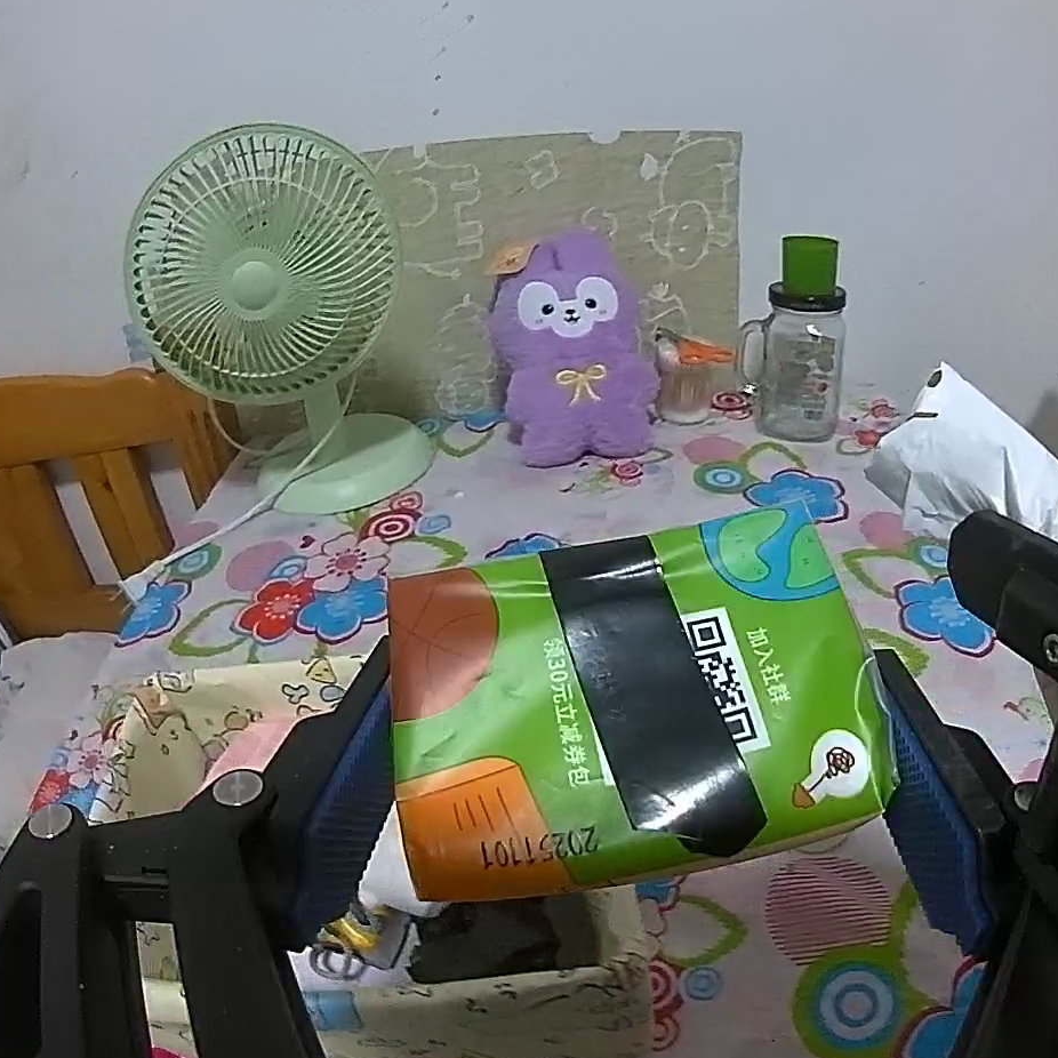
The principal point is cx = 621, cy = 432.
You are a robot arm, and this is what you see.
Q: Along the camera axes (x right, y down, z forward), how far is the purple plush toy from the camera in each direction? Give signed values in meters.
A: (-0.049, -0.092, 0.609)
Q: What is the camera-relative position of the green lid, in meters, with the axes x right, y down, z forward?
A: (0.156, -0.176, 0.592)
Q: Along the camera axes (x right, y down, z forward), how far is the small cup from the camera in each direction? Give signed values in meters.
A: (0.056, -0.080, 0.678)
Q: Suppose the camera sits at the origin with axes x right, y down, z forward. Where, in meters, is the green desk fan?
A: (-0.252, -0.124, 0.429)
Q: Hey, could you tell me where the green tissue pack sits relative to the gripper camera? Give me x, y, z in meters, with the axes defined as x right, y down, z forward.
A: (-0.001, 0.033, 0.098)
